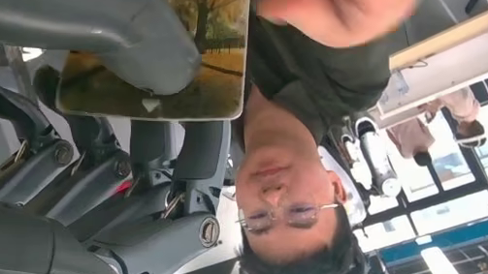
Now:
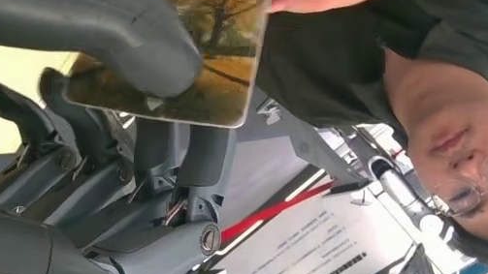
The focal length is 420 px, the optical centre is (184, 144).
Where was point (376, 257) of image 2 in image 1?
[230, 247]
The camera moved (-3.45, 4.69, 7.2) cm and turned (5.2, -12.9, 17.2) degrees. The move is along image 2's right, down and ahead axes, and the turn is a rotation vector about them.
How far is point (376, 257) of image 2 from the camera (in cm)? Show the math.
In image 1: (230, 247)
Lens distortion: small
Without the rotation = (230, 247) rotated by (-5.2, 12.9, -17.2) degrees = (369, 261)
Shift in x = 369 - 376 = -7 px, too small to triangulate
Depth: about 291.7 cm
